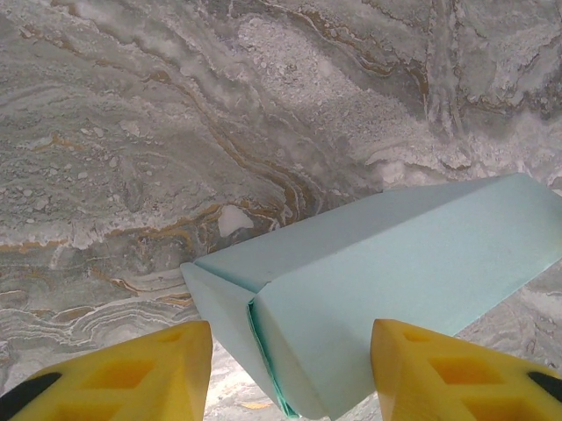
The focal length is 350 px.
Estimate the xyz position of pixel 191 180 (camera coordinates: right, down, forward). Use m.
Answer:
(-0.054, -0.018, 0.198)

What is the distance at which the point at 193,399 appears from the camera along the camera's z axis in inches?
3.11

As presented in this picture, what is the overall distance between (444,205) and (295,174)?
0.348ft

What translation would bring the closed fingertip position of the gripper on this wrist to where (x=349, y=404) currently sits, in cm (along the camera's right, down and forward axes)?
(1.6, 1.7, -0.2)

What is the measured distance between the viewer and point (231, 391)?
0.20m

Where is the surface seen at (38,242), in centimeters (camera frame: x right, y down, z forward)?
(-11.9, 1.5, 16.4)

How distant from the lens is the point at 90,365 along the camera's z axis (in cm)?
6.7

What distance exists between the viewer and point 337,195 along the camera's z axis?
0.794 ft

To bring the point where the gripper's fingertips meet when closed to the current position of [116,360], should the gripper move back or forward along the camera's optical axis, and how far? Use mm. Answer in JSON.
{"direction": "back", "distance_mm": 23}

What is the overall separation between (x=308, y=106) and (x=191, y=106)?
7.9 cm

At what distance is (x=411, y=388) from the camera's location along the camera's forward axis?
0.07 m

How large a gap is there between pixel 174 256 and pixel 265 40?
14.8cm

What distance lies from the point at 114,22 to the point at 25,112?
6.7 centimetres

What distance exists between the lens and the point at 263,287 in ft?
0.35

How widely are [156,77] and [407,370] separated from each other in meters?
0.19

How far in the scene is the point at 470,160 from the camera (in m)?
0.31

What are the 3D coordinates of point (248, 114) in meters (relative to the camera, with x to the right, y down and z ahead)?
(-0.023, -0.060, 0.215)

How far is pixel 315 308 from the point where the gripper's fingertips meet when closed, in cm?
1.5

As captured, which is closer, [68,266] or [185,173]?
[68,266]

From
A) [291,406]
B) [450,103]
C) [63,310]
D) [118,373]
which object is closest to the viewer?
[118,373]

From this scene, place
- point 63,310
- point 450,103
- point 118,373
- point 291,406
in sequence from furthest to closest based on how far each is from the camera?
point 450,103 → point 63,310 → point 291,406 → point 118,373

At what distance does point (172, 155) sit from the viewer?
194 mm

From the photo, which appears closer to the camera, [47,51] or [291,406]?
[291,406]

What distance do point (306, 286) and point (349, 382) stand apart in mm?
30

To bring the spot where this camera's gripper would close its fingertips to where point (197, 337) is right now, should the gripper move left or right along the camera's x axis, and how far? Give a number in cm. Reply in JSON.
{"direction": "left", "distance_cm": 2.2}

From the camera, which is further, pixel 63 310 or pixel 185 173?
pixel 185 173

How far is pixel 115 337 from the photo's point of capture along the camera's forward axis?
0.577 ft
